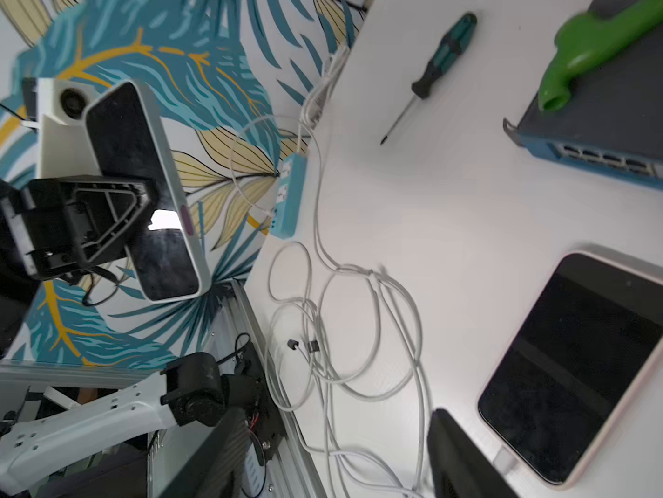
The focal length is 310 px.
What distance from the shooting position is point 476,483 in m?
0.066

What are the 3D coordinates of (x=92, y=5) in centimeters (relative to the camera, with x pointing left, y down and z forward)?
(37.2, -35.2, 48.7)

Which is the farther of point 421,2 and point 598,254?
point 421,2

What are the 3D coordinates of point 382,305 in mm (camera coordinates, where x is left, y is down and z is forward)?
(-64, 65, 390)

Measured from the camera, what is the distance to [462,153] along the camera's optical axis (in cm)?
35.6

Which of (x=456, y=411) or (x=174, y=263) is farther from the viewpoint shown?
(x=456, y=411)

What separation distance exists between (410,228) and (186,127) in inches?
19.08

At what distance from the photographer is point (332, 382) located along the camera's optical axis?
40.7 cm

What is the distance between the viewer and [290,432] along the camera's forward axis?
1.527 ft

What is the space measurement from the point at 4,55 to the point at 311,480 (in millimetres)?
716

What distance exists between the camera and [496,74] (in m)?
0.346

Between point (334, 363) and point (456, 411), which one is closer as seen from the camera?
point (456, 411)

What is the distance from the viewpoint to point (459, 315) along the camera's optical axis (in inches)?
12.16

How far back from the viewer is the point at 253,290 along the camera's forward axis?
2.238 ft

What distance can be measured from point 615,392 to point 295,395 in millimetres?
384

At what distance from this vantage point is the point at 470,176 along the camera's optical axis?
13.32 inches

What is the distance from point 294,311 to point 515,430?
0.363 meters

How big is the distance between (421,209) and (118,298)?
26.22 inches

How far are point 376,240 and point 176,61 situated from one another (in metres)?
0.475

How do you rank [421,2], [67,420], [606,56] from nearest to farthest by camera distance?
[606,56]
[67,420]
[421,2]

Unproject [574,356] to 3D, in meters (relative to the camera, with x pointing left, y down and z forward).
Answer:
(-0.175, 0.072, 0.225)

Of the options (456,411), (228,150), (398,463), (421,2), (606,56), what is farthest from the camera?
(228,150)

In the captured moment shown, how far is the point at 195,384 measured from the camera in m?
0.455
